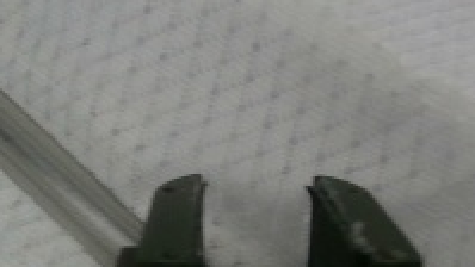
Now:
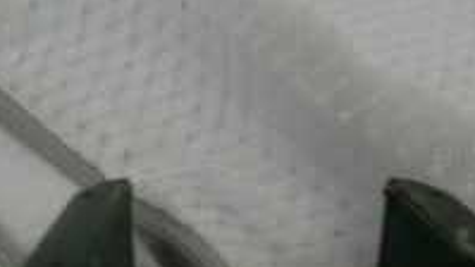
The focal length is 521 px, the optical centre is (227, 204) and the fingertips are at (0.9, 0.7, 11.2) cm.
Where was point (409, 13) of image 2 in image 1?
[443, 11]
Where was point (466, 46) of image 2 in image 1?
out of view
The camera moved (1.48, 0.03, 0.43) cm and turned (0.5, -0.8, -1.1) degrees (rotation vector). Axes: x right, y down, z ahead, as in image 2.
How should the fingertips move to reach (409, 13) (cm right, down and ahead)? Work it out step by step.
Same point in image 1: (443, 11)
Lens distortion: small
Corrected for the turn = (443, 11) rotated by (-0.5, 0.8, 1.1) degrees = (455, 19)
Parallax in x = 455 - 409 = 46 px
Pixels from centre = 455 - 227 = 228 px
Depth = (focal length · move right - pixels from centre · move ahead) / parallax = (521 · 1.48 - 228 · 0.43) / 46 = (771.08 - 98.04) / 46 = 673.04 / 46 = 14.6 cm
Right of the camera = (x - centre x) · depth / focal length = (409 - 227) · 14.6 / 521 = 5.1 cm
Down from the camera = (y - centre y) · depth / focal length = (13 - 204) · 14.6 / 521 = -5.4 cm
From the fingertips = (right, down, depth) - fingertips = (5.1, -5.4, 14.6) - (0.9, 0.7, 11.2) = (4.2, -6.1, 3.4) cm
Between the fingers? no
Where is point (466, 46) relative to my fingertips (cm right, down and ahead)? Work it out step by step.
Same point in image 1: out of view, so can't triangulate
Estimated depth ≈ 14.0 cm
Right of the camera = (x - centre x) · depth / focal length = (466 - 227) · 14.0 / 521 = 6.4 cm
Down from the camera = (y - centre y) · depth / focal length = (46 - 204) · 14.0 / 521 = -4.2 cm
From the fingertips = (right, down, depth) - fingertips = (6.4, -4.2, 14.0) - (0.9, 0.7, 11.2) = (5.5, -4.9, 2.8) cm
Between the fingers? no
